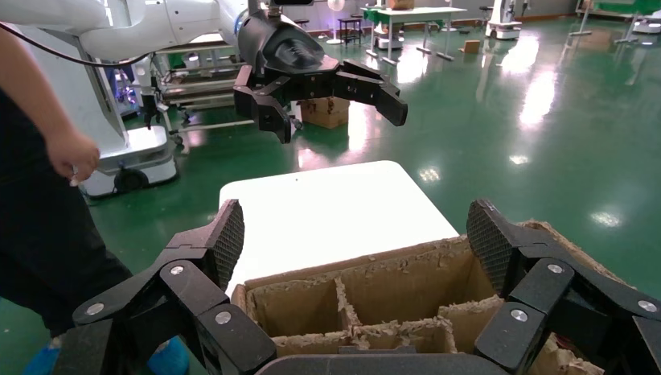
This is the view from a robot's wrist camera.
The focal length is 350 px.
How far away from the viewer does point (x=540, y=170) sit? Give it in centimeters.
223.9 cm
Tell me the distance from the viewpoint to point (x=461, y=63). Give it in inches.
168.6 in
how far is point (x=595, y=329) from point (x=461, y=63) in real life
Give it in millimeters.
4728 mm
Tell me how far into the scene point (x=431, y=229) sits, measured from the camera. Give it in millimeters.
843 mm
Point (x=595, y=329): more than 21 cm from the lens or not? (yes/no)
no
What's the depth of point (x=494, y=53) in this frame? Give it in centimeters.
460.4 cm
